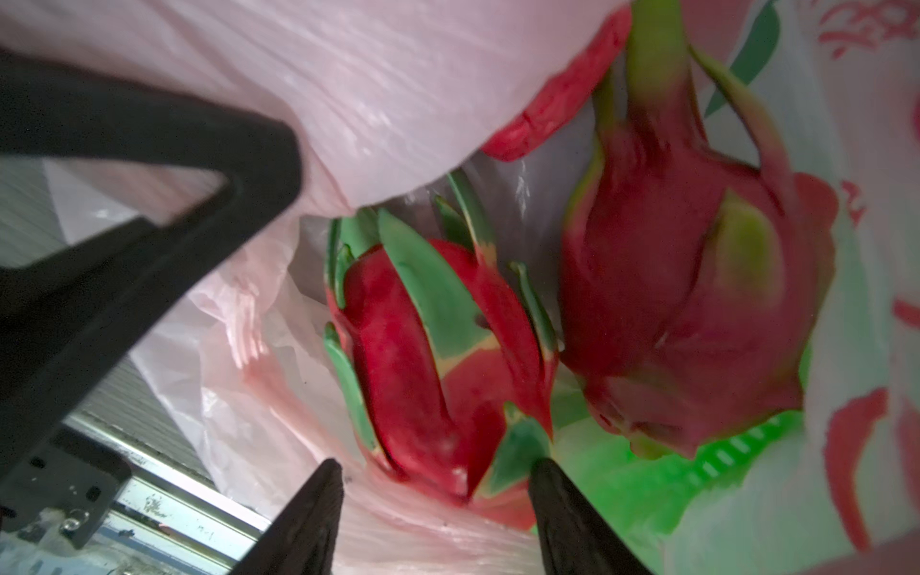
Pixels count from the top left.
Operator: Up or down relative to the camera picture to get the arm pointing at the dragon fruit @ 697,264?
Robot: up
Operator: From the camera, how far is the dragon fruit @ 697,264?
Robot: 3.5 inches
Operator: how far left or right do the fingers have to go to be in line with the dragon fruit @ 697,264
Robot: 2.7 inches right
